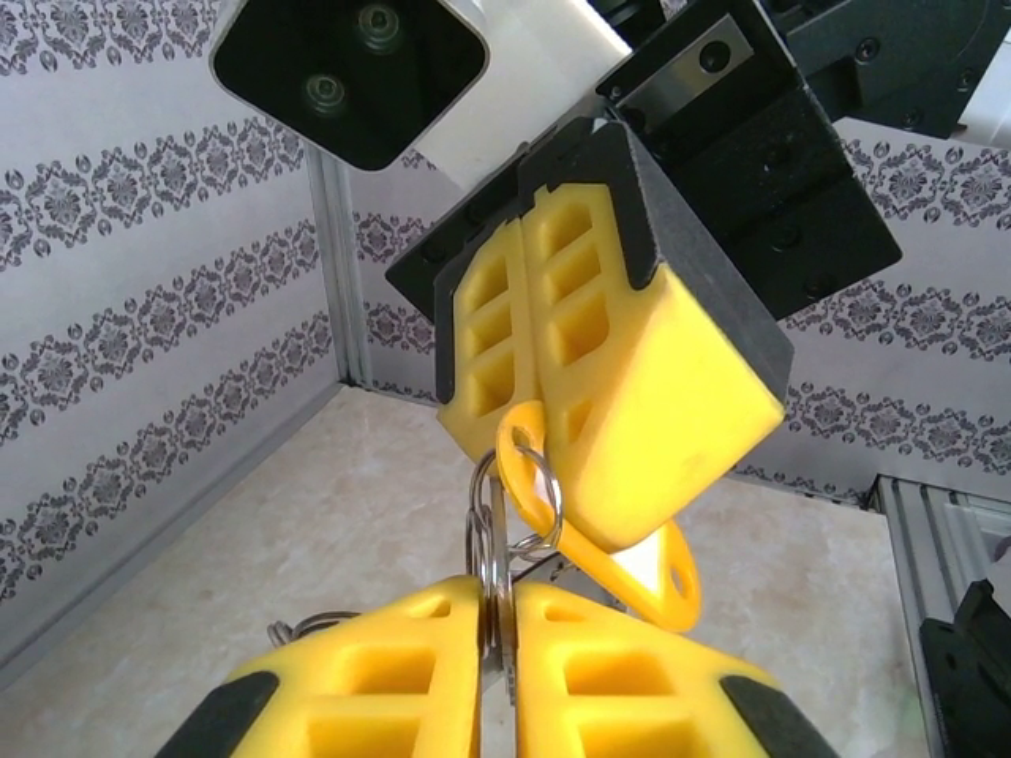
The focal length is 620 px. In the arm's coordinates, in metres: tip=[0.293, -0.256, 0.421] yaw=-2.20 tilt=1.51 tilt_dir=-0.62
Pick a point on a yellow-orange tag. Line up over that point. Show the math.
Yellow-orange tag: at (654, 577)
Spot straight below the gripper: (500, 610)
Offset right in the image ~ 0.024 m
Offset up in the image ~ 0.005 m
Image right, in the arm's axes = (cos(yaw), sin(yaw)) = (cos(-2.20), sin(-2.20)) = (-0.589, -0.808)
Image up, in the arm's axes = (-sin(yaw), cos(yaw)) = (0.808, -0.589)
Move = offset right * image right + offset up * image up = 0.024 * (-0.589, -0.808) + 0.005 * (0.808, -0.589) = (-0.010, -0.022) m
Goal = tip + move = (0.293, -0.256) + (-0.010, -0.022) = (0.283, -0.278) m
Length of the move = sqrt((-0.010)**2 + (-0.022)**2) = 0.024 m
Lined up before the move (within 0.02 m)? 0.024 >= 0.02, so no
